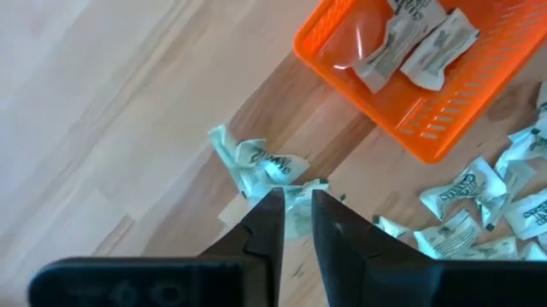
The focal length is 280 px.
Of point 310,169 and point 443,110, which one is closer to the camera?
point 443,110

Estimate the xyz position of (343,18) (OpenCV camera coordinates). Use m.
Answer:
(0.050, -0.103, 0.204)

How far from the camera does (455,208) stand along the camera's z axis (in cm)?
22.7

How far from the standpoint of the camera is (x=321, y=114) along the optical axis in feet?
0.712

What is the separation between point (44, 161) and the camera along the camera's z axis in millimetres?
216

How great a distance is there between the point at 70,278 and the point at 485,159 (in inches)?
10.77

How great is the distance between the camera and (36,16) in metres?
0.203

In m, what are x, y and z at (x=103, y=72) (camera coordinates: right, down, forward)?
(-0.131, -0.064, 0.209)

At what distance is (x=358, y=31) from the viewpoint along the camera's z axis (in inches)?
8.13

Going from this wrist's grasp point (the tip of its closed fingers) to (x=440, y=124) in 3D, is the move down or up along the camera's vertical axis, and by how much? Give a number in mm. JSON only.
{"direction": "up", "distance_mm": 39}

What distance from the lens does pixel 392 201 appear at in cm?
22.6

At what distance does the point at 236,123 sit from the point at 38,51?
157 mm

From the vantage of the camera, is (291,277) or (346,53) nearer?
(346,53)

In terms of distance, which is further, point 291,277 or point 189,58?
point 291,277

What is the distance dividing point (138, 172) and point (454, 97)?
237mm

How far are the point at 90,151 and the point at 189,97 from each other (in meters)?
0.090

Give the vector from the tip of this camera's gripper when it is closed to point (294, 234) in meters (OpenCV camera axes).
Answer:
(0.005, 0.046, 0.118)

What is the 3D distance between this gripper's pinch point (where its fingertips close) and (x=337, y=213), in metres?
0.027

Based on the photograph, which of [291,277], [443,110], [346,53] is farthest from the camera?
[291,277]

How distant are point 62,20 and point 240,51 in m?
0.134

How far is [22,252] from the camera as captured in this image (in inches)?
8.83

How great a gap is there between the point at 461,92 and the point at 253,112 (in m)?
0.145

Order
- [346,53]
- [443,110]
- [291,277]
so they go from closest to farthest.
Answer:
[443,110], [346,53], [291,277]

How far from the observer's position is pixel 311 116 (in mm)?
217

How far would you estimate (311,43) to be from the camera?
0.186m

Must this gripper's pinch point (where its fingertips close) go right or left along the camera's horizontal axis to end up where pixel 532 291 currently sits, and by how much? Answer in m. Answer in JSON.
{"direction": "right", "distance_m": 0.024}

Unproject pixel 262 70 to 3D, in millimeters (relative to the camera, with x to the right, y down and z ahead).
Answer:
(-10, -66, 212)
